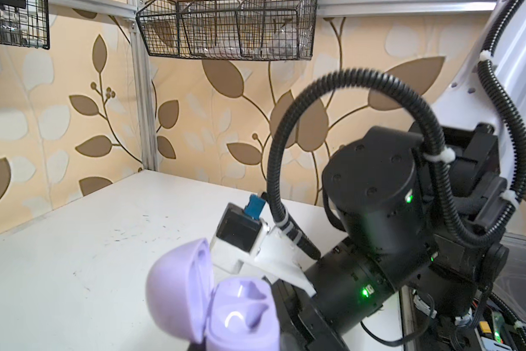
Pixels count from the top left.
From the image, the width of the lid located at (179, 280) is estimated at 0.8 inches.
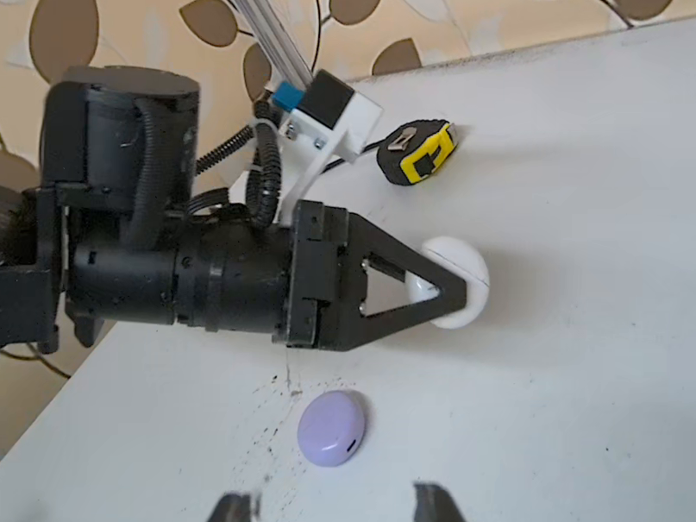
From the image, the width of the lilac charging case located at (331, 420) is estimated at 1.9 inches.
